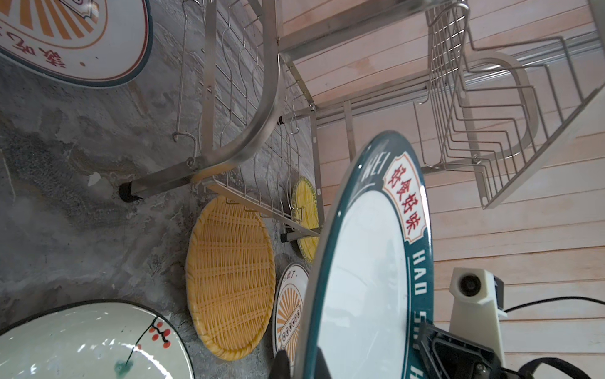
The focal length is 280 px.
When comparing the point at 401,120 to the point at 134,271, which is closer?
the point at 134,271

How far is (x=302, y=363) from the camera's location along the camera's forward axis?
2.89 inches

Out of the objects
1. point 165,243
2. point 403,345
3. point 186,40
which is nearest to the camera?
point 403,345

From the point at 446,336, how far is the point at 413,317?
3.3cm

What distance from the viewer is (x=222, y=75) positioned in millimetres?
416

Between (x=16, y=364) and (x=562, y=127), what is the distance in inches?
13.68

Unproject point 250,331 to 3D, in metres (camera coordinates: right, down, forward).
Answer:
(-0.065, 0.166, 0.339)

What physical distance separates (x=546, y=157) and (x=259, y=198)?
34.8 cm

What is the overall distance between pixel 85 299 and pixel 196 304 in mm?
93

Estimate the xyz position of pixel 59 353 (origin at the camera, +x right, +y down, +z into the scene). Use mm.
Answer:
(-147, 93, 162)

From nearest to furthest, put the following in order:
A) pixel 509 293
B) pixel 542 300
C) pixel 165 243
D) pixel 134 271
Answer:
pixel 134 271 → pixel 165 243 → pixel 542 300 → pixel 509 293

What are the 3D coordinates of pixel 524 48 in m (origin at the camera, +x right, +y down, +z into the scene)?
(0.557, -0.328, 0.730)

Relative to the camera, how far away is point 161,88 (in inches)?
11.73

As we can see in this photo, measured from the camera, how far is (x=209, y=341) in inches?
10.30

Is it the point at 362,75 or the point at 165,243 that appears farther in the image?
the point at 362,75

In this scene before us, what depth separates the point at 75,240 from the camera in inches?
7.57

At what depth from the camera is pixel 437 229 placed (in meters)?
0.75

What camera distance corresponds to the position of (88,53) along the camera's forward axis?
0.23 meters

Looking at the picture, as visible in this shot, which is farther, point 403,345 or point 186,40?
point 186,40

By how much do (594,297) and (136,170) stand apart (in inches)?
35.78

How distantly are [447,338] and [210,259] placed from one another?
23.6cm

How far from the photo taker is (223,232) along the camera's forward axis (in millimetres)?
328

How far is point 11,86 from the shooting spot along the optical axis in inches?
6.96
